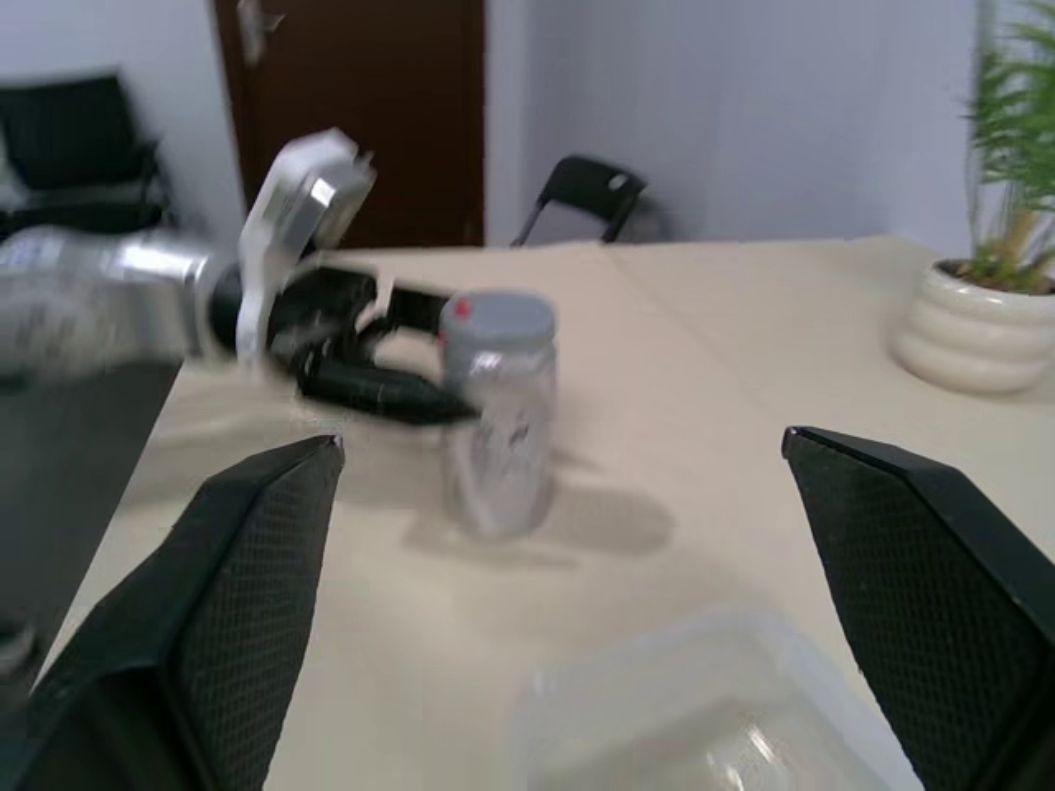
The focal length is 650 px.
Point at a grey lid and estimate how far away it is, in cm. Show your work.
Location: (488, 320)
Opposite edges: (440, 320), (556, 320)
Apparent span = 556 − 440 = 116 px
Real span ≈ 4.9 cm
Distance from the camera = focal length × real span / apparent span = 650 × 4.9 / 116 = 27.5 cm
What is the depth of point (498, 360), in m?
0.267
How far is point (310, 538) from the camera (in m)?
0.087
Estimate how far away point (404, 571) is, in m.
0.284
